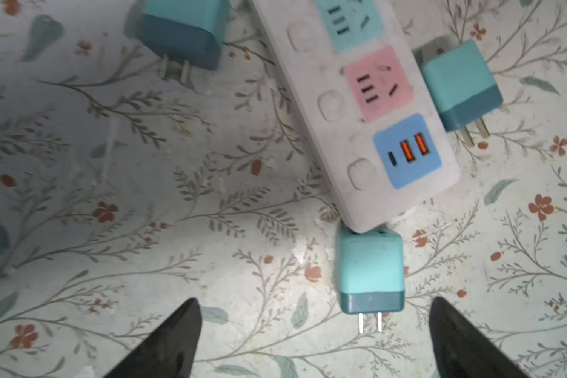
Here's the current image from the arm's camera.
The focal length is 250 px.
1. In the picture, would the plug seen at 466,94 be moved right or left to get to the white power strip?
left
2. Would the blue square socket block seen at 345,6 have to move left to line up with the gripper?
yes
3. Picture-wise, is the blue square socket block seen at 345,6 up or down from the plug?
up
